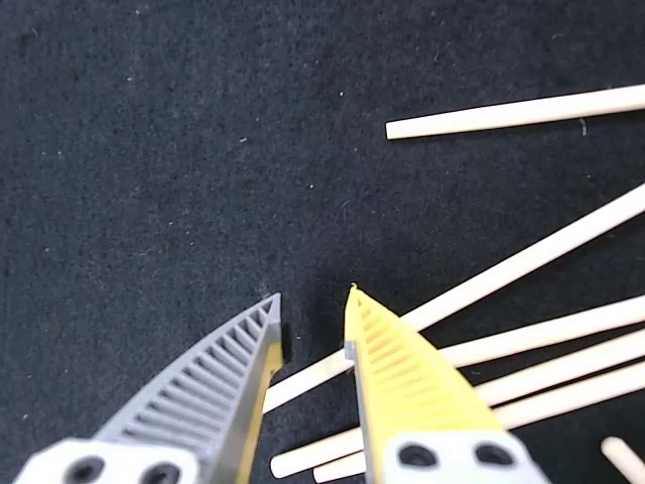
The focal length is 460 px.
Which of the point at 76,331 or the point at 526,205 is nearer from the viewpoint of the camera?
the point at 526,205

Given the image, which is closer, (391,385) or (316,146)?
(391,385)

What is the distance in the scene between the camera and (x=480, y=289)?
124 mm

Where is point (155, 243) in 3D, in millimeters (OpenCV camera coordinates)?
(-48, 2, 141)

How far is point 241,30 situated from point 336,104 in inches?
1.44

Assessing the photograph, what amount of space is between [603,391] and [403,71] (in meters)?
0.10

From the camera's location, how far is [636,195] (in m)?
0.12

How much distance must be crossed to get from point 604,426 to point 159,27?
169 millimetres

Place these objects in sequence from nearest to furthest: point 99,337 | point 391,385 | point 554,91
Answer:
point 391,385, point 554,91, point 99,337

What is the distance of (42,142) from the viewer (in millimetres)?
148

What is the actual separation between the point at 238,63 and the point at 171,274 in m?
0.07

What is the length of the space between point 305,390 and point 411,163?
0.235 ft

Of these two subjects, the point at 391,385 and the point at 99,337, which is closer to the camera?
the point at 391,385

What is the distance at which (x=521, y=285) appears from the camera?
12.3 cm

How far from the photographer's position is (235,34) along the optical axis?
137 mm

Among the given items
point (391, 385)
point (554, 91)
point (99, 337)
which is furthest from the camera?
point (99, 337)

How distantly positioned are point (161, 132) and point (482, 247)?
0.10 metres

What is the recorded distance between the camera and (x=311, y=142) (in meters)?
0.13

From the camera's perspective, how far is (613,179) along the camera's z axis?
0.393 ft

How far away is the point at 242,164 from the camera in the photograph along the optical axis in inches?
5.37

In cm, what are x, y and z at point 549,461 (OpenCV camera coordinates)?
(6.3, 6.0, 12.2)

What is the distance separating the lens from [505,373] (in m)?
0.12

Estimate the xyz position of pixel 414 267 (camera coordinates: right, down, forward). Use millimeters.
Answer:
(29, 9, 128)
